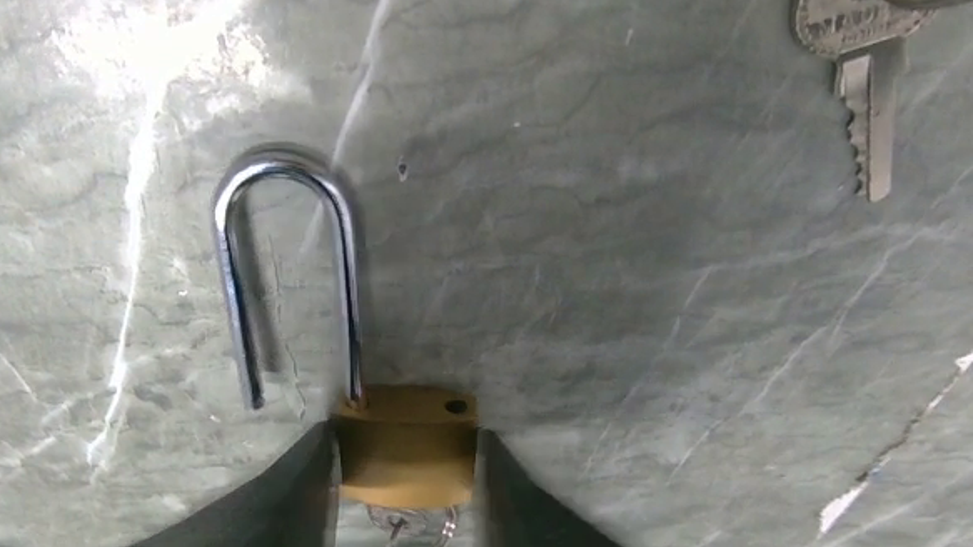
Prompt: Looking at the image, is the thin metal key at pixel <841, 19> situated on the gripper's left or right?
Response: Right.

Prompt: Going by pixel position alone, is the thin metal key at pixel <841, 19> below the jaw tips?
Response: No.

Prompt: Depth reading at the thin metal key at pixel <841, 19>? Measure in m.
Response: 0.094 m.

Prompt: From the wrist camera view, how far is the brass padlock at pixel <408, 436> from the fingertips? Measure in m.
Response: 0.011 m.

